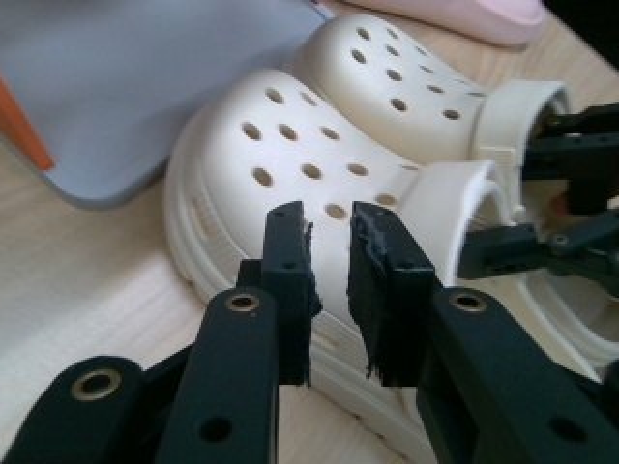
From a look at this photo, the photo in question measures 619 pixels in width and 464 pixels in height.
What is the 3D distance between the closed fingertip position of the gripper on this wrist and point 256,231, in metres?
0.066

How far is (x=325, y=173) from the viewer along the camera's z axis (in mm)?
185

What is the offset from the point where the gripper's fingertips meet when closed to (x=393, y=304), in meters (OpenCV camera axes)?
(0.012, 0.012, -0.031)

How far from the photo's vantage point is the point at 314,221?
0.173 meters

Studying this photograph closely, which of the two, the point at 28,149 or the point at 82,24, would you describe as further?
the point at 82,24

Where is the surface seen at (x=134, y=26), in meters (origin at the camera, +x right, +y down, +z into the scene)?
(-0.112, -0.131, 0.260)

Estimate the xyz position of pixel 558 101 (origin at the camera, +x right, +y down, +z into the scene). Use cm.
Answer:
(12.7, -6.7, 22.0)

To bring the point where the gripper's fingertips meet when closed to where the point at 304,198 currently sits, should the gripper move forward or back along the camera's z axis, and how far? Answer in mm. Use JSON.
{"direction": "forward", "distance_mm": 66}

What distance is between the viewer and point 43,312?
18.1cm

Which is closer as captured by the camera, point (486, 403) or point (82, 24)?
point (486, 403)

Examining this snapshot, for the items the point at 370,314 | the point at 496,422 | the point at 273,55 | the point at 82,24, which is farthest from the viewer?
the point at 273,55

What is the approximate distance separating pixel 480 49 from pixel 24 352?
42.8 cm

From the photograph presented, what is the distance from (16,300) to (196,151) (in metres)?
0.104

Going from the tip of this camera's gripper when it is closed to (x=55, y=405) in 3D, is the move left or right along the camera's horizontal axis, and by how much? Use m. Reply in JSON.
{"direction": "left", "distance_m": 0.037}

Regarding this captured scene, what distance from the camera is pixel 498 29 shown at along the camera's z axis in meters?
0.397

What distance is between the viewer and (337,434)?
206 millimetres

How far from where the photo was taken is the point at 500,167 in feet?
0.641

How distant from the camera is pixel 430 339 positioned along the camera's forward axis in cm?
7.8

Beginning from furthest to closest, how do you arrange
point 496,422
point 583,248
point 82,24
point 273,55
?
point 273,55 → point 82,24 → point 583,248 → point 496,422

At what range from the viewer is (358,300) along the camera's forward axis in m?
0.098

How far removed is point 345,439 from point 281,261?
6.29 inches

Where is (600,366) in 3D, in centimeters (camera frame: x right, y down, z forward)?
(15.4, 7.1, 23.0)

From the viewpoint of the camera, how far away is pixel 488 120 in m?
0.201

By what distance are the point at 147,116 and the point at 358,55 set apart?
0.409 feet

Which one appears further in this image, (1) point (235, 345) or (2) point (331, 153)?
(2) point (331, 153)

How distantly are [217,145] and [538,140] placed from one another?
0.535 feet

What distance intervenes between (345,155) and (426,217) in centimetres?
5.3
